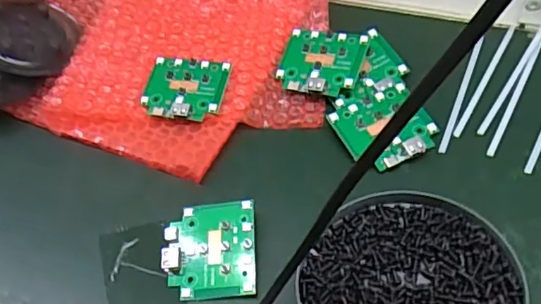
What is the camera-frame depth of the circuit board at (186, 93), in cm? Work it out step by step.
Edge pixels: (143, 89), (225, 89)
True size across the line of sight ≈ 5.8 cm
Apparent size = 225 − 143 = 82 px
Focal length ≈ 560 px
Distance = focal length × true size / apparent size = 560 × 5.8 / 82 = 39.6 cm
